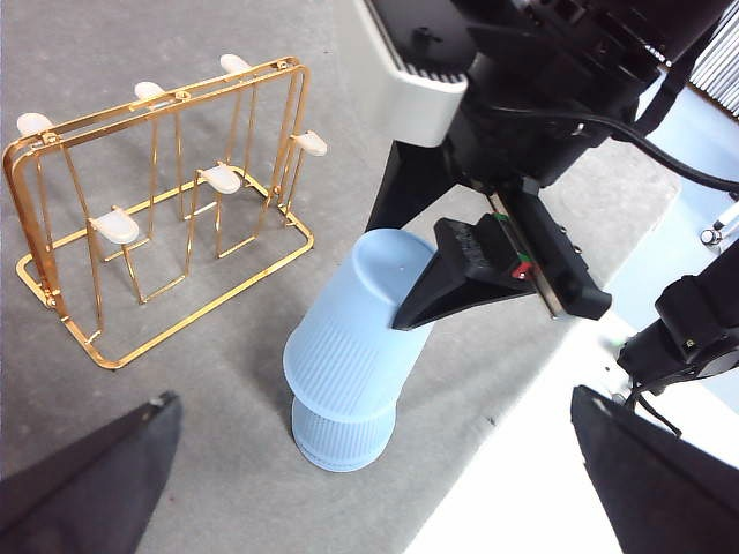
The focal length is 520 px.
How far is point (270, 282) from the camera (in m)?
0.507
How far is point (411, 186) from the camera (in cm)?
29.5
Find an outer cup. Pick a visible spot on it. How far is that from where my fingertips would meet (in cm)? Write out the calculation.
Where the fingertips would meet: at (382, 403), depth ≈ 12.3 cm
Outer cup: at (348, 362), depth ≈ 31.0 cm
Forward = object depth - fingertip depth = 31.0 - 12.3 = 18.7 cm
Right of the fingertips ≈ -1.9 cm
Down from the fingertips ≈ 2.1 cm
Distance = sqrt(forward^2 + right^2 + down^2) = sqrt(18.7^2 + (-1.9)^2 + 2.1^2) = 18.9 cm
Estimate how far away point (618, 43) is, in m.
0.211
